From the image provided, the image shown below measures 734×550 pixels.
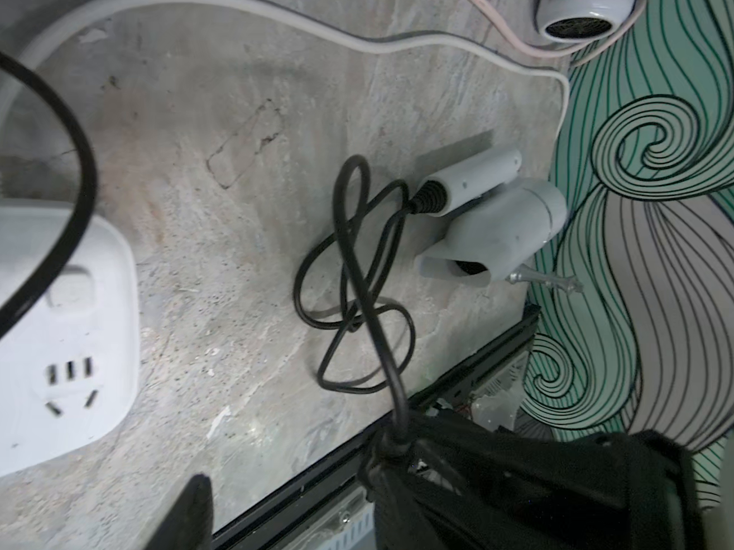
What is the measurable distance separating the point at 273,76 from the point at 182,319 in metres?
0.14

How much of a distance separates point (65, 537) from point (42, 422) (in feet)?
0.30

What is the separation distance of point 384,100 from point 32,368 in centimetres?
26.0

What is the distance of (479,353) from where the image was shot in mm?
525

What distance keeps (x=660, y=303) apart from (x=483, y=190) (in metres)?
0.36

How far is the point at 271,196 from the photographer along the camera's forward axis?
222 mm

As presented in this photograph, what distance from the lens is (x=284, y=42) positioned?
0.674 feet

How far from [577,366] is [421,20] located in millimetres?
548

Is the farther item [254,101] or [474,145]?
[474,145]

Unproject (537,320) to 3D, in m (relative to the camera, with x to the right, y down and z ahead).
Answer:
(0.261, 0.068, 0.665)

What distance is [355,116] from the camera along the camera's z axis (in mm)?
262

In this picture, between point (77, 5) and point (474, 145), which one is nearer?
point (77, 5)

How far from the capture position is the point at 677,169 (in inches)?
21.15

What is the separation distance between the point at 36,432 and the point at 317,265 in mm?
181

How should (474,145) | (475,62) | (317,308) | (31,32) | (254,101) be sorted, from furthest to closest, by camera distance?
(474,145), (475,62), (317,308), (254,101), (31,32)

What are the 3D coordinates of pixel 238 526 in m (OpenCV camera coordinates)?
(-0.095, 0.173, 0.262)

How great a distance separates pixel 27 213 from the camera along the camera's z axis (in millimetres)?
111

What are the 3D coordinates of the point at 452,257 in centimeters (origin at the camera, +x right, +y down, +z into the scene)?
(6.7, -1.3, 33.0)

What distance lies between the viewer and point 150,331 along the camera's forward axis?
18.2 centimetres

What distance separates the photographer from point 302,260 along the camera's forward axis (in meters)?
0.25

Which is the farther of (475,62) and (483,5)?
(475,62)

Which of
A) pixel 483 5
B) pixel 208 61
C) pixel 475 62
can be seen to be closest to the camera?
pixel 208 61

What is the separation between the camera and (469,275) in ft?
1.13
